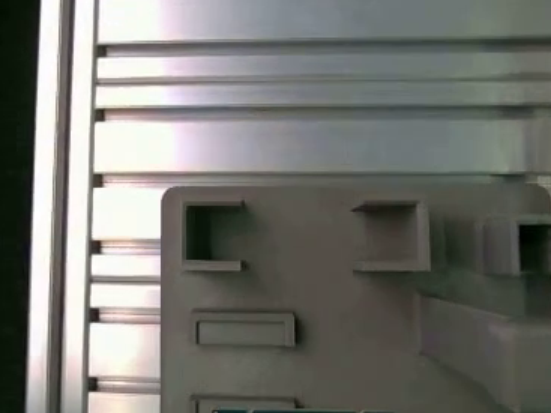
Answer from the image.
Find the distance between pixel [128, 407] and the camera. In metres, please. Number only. 0.351
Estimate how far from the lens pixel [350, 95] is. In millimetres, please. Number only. 363
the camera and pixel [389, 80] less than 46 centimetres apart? yep
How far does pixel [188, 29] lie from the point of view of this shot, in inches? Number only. 14.4
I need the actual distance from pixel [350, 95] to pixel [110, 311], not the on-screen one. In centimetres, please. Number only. 19.6
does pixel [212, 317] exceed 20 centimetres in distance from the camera yep
